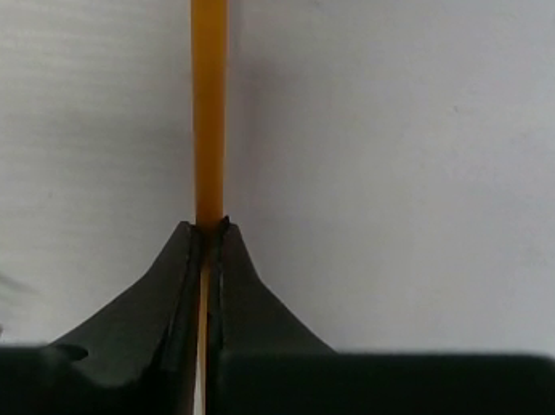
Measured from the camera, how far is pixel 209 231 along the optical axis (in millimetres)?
138

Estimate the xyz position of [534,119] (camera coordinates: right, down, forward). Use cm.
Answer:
(6.1, -2.1, 15.3)

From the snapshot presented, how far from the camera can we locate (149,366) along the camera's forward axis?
6.8cm

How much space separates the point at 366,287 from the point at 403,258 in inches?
0.53

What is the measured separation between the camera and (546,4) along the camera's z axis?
13.7 cm

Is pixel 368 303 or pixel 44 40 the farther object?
pixel 368 303

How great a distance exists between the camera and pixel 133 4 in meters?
0.127

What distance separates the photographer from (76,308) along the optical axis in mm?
172

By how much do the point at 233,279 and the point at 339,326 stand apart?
88 mm

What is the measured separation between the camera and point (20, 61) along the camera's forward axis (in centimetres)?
13.1

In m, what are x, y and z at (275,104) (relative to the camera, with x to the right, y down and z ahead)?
(-0.001, -0.024, 0.143)

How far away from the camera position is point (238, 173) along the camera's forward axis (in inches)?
6.01

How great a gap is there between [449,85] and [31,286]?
11.8 centimetres

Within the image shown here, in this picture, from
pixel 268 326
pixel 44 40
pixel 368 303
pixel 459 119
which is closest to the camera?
pixel 268 326

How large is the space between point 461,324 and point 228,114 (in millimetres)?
98

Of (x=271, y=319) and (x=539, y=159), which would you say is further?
(x=539, y=159)

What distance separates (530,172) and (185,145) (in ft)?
0.285

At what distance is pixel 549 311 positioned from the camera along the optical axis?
0.191m

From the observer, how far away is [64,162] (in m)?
0.146

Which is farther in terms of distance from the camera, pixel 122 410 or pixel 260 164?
pixel 260 164

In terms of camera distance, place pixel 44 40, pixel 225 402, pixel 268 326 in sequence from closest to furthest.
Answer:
pixel 225 402 → pixel 268 326 → pixel 44 40

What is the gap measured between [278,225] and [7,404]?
132 mm

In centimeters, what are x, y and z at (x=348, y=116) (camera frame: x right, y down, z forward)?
(1.6, -2.1, 14.7)
